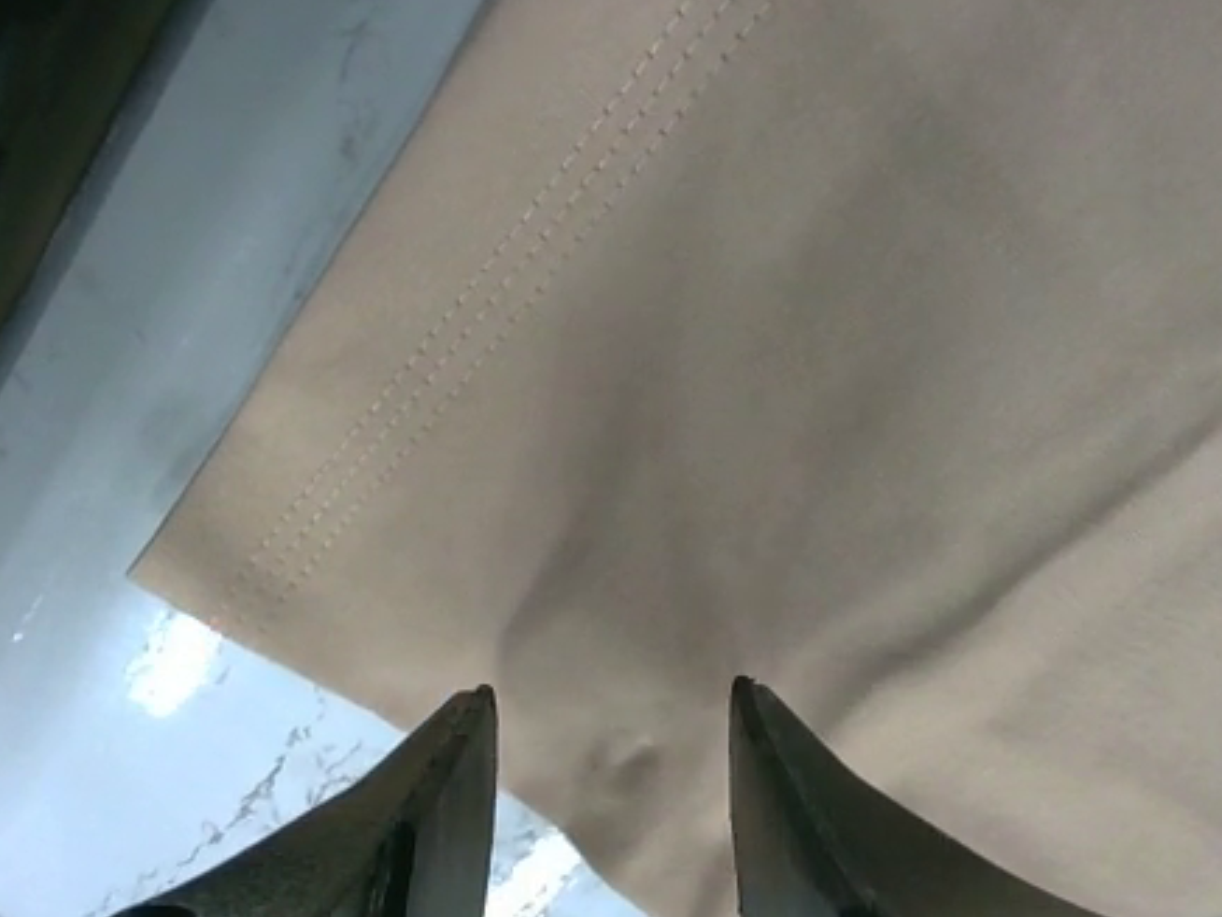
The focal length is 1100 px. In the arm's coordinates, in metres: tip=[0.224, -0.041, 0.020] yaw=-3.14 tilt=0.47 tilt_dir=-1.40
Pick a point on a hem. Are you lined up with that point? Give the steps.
Hem: pixel (497, 279)
Spot straight below the gripper: (614, 670)
Offset right in the picture ~ -0.014 m
Offset up in the picture ~ 0.056 m
Picture right, in the arm's axes = (cos(yaw), sin(yaw)) = (cos(-3.14), sin(-3.14)) = (-1.000, -0.002)
Picture up, in the arm's axes = (-sin(yaw), cos(yaw)) = (0.002, -1.000)
Move = offset right * picture right + offset up * picture up = -0.014 * (-1.000, -0.002) + 0.056 * (0.002, -1.000) = (0.014, -0.056) m
Goal = tip + move = (0.224, -0.041) + (0.014, -0.056) = (0.238, -0.097) m
Distance to move = sqrt(0.014**2 + (-0.056)**2) = 0.058 m
Lined up (within 0.02 m)? 0.058 >= 0.02, so no
